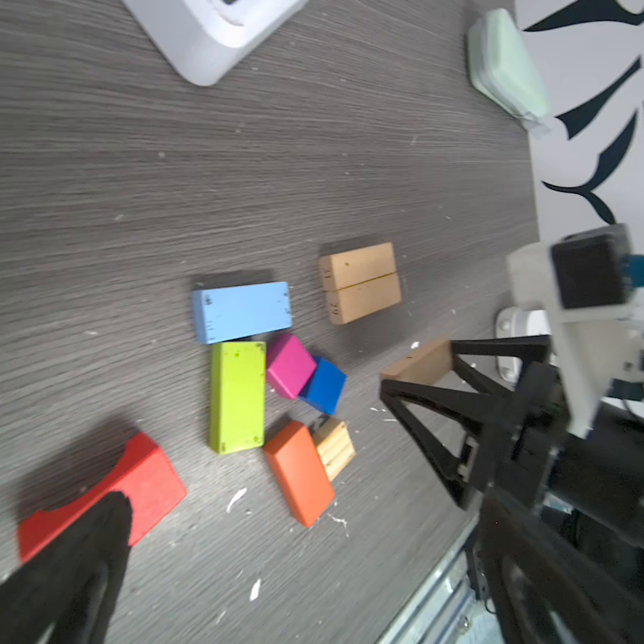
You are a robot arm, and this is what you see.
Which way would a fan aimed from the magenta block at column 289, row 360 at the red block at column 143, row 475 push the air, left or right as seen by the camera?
left

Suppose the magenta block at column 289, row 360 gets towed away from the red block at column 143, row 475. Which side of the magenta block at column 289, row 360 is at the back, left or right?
left

